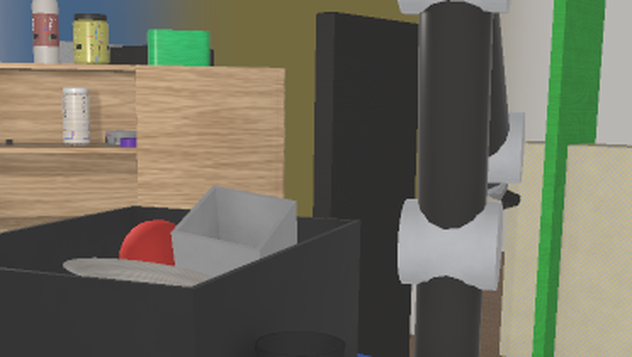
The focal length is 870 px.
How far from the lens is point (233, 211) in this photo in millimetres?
956

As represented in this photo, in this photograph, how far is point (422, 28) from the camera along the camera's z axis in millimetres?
777

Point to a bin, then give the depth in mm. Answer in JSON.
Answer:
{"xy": [233, 225], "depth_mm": 966}

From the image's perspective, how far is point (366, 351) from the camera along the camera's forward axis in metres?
2.338

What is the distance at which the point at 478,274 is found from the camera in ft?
2.652

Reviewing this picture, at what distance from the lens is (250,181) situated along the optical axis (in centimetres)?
215.8

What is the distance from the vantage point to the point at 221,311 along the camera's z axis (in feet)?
2.173

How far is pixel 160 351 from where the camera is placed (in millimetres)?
632
